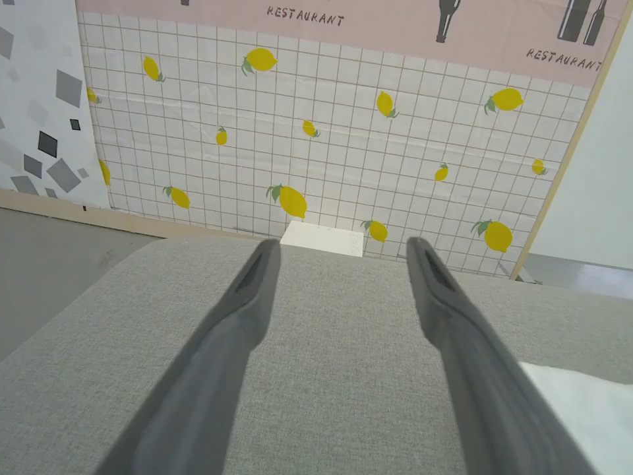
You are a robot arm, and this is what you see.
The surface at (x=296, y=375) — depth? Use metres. 0.266
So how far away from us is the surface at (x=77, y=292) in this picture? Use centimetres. 84.1
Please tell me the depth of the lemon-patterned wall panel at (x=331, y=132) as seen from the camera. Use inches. 32.7
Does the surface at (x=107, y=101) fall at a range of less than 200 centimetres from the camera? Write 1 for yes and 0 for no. 1
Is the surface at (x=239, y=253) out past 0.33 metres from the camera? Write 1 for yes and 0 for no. 1
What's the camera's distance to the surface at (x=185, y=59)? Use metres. 0.794
